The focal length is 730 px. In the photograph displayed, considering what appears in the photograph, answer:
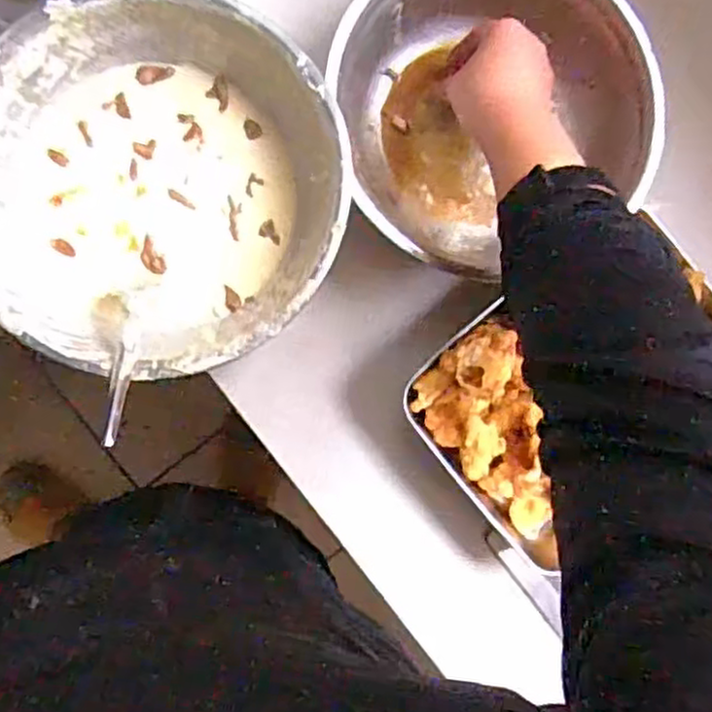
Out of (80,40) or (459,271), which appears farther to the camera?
(459,271)

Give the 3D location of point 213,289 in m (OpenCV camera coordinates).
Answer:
(-0.106, -0.050, 0.549)

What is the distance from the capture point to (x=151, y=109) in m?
0.536

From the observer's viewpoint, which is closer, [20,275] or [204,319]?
[20,275]

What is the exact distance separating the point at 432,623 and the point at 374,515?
9.1 centimetres

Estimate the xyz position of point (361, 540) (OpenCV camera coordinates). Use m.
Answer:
(0.004, 0.144, 0.576)

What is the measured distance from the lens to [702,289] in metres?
0.558

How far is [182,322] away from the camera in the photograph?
1.781 feet

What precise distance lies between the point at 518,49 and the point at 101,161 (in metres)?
0.307

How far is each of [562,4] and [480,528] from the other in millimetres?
404

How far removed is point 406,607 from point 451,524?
0.071 m

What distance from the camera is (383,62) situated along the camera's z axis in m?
0.561

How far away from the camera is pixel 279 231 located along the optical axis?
0.549m

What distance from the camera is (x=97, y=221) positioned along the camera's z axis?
53.1 cm

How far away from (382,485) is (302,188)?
0.239 metres

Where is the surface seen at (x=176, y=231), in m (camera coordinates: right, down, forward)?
(-0.133, -0.092, 0.543)

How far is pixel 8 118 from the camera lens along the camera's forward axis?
19.66 inches

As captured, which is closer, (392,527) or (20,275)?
(20,275)

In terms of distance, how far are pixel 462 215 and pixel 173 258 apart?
22.6 cm

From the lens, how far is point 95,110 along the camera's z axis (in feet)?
1.744

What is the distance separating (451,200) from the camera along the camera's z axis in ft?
1.904
